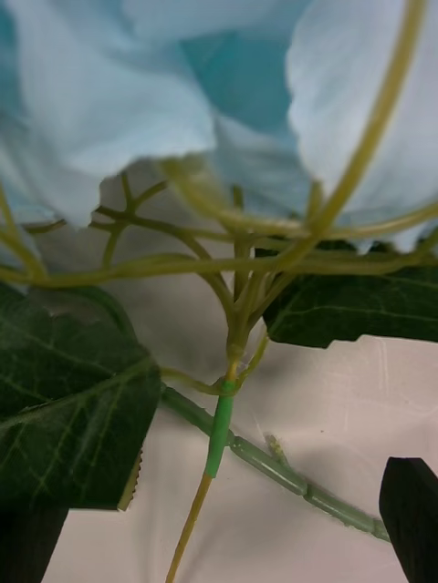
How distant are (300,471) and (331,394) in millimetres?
32

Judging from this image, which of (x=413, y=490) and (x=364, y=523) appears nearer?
(x=413, y=490)

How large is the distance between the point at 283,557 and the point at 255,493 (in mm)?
32

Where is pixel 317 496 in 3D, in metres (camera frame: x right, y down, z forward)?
(0.038, 0.075, 0.131)

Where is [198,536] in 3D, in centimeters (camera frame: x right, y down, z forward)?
(-0.6, 9.3, 13.5)

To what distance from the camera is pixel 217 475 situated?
0.13 m

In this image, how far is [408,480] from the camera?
8.7 centimetres

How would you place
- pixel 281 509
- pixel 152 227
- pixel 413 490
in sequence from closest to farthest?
pixel 413 490 → pixel 152 227 → pixel 281 509

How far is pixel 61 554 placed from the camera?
13.7cm

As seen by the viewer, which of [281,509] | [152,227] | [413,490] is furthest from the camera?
[281,509]

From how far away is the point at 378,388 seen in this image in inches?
4.77

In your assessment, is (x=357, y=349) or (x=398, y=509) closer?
(x=398, y=509)

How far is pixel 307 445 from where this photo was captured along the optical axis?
126 mm

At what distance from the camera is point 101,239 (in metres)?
0.11

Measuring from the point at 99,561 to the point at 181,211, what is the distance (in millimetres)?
137

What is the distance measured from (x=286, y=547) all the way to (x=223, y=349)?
0.09 m

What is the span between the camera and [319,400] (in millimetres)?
122

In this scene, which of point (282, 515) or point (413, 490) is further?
point (282, 515)

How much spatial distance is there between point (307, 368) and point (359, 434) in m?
0.03

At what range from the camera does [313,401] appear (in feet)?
0.40

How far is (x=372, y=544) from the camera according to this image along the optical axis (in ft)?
0.45

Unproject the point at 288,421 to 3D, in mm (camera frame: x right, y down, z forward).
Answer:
(26, 45, 124)

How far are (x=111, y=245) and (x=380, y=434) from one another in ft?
0.37
